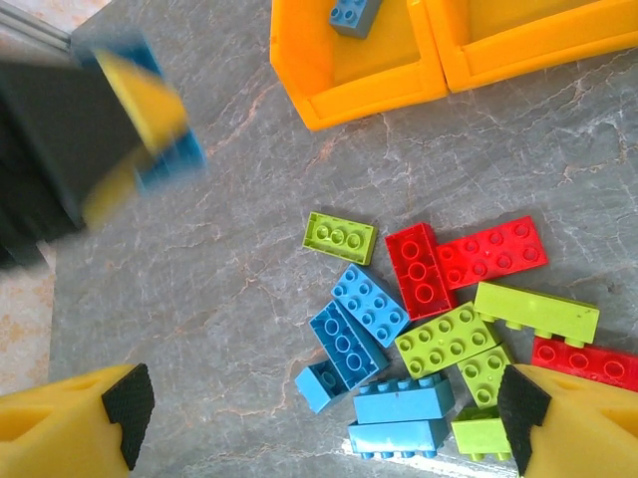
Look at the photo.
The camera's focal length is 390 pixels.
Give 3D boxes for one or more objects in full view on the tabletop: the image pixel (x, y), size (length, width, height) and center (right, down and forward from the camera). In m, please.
1. red toy brick: [424, 291], [0.064, 0.036, 0.023], [0.077, 0.024, 0.285] m

